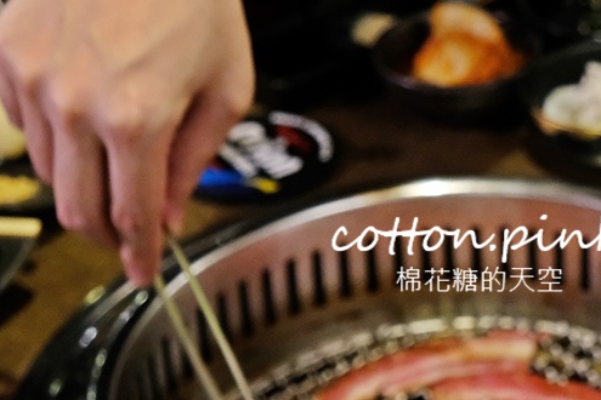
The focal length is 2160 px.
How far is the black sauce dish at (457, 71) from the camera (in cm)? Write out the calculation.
Endpoints: (373, 63), (524, 63)
True size ≈ 8.6 cm
Size in pixels = 524 - 373 = 151 px
Depth = focal length × true size / size in pixels = 2160 × 8.6 / 151 = 123.0 cm
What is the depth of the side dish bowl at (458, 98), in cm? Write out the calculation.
Endpoints: (373, 63), (527, 63)
True size ≈ 8.8 cm
Size in pixels = 527 - 373 = 154 px
Depth = focal length × true size / size in pixels = 2160 × 8.8 / 154 = 123.4 cm
